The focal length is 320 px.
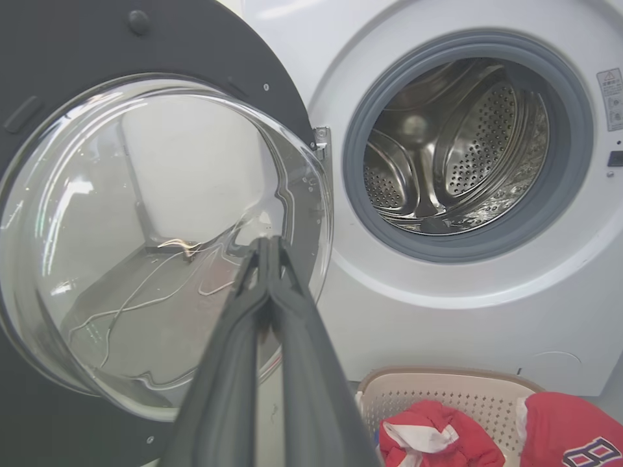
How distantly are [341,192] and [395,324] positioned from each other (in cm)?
26.6

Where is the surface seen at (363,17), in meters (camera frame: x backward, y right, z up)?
(-0.400, 0.066, 0.277)

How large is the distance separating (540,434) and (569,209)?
1.035 ft

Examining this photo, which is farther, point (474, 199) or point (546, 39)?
point (474, 199)

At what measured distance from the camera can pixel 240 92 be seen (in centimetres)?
31.1

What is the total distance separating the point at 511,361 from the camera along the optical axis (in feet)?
1.985

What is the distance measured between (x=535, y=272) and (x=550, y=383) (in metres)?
0.247

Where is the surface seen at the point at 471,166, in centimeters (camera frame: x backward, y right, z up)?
(-84.8, 41.0, 17.4)

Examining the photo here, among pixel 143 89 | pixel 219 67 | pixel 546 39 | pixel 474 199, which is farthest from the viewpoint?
pixel 474 199

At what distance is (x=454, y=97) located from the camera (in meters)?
0.782

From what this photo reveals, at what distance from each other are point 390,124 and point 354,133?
0.389 metres

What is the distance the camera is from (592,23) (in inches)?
15.09

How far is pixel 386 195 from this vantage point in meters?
0.899

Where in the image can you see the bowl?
[157,240]

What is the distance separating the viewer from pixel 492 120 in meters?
0.792

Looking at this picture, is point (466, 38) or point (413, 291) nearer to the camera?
point (466, 38)

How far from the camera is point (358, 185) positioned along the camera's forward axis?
516mm

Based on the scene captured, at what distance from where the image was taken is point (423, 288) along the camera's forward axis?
1.891ft
